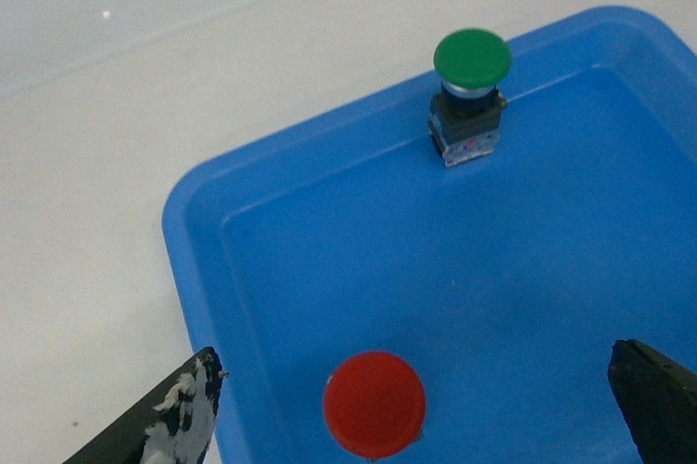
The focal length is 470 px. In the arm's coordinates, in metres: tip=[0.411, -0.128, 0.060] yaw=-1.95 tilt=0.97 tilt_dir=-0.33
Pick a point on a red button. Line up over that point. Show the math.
Red button: pixel (374, 404)
Spot straight below the gripper: (425, 408)
Offset right in the image ≈ -0.018 m
Offset up in the image ≈ 0.002 m
Image right, in the arm's axes = (cos(yaw), sin(yaw)) = (cos(-1.95), sin(-1.95)) = (-0.370, -0.929)
Image up, in the arm's axes = (-sin(yaw), cos(yaw)) = (0.929, -0.370)
Move = offset right × image right + offset up × image up = -0.018 × (-0.370, -0.929) + 0.002 × (0.929, -0.370) = (0.009, 0.016) m
New position = tip + move = (0.411, -0.128) + (0.009, 0.016) = (0.420, -0.112) m
Length of the move = √(0.009² + 0.016²) = 0.018 m
Lined up before the move (within 0.02 m)? 0.018 < 0.02, so yes
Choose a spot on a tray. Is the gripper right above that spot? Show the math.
Tray: pixel (203, 244)
Spot straight below the gripper: (425, 408)
Offset right in the image ≈ -0.120 m
Offset up in the image ≈ 0.101 m
Image right, in the arm's axes = (cos(yaw), sin(yaw)) = (cos(-1.95), sin(-1.95)) = (-0.370, -0.929)
Image up, in the arm's axes = (-sin(yaw), cos(yaw)) = (0.929, -0.370)
Move = offset right × image right + offset up × image up = -0.120 × (-0.370, -0.929) + 0.101 × (0.929, -0.370) = (0.138, 0.074) m
New position = tip + move = (0.411, -0.128) + (0.138, 0.074) = (0.549, -0.054) m
Length of the move = √(0.138² + 0.074²) = 0.157 m
Lined up (within 0.02 m)? 0.157 ≥ 0.02, so no
